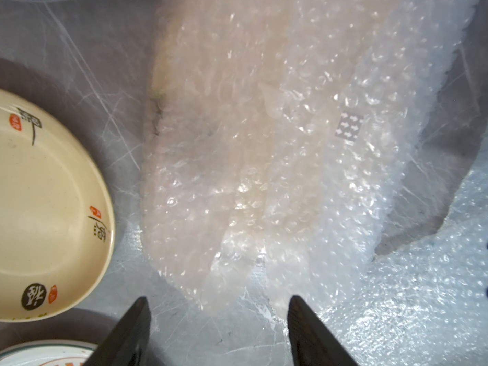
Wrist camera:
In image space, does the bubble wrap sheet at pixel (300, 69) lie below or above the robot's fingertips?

above

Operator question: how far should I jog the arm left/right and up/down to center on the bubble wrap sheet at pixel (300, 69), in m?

0.050 meters to the right; 0.080 meters up

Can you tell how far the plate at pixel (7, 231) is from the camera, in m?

0.162 meters

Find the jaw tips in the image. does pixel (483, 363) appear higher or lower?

lower

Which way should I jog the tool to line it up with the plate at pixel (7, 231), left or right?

left

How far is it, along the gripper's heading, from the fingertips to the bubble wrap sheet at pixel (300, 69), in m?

0.096 meters

